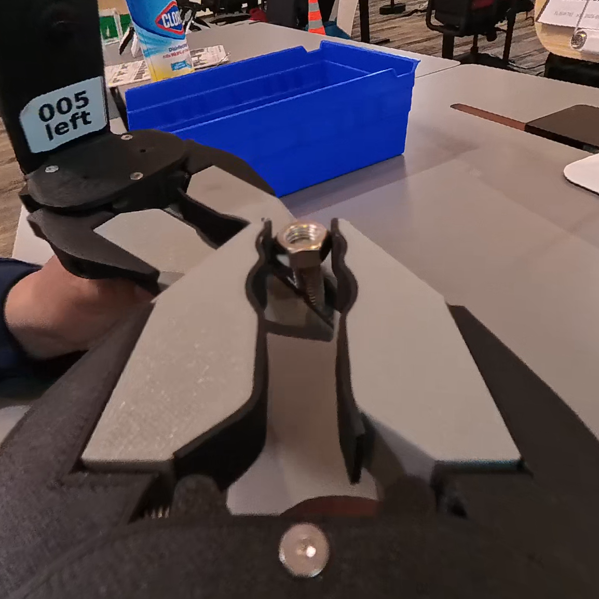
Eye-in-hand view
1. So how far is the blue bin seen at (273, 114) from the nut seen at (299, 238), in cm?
28.6 cm
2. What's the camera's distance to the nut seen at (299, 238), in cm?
13.2 cm
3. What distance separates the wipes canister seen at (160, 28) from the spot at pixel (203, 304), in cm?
77.4 cm
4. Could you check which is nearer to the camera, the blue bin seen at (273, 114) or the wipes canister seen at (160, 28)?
the blue bin
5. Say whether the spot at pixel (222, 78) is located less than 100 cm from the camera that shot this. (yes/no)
yes
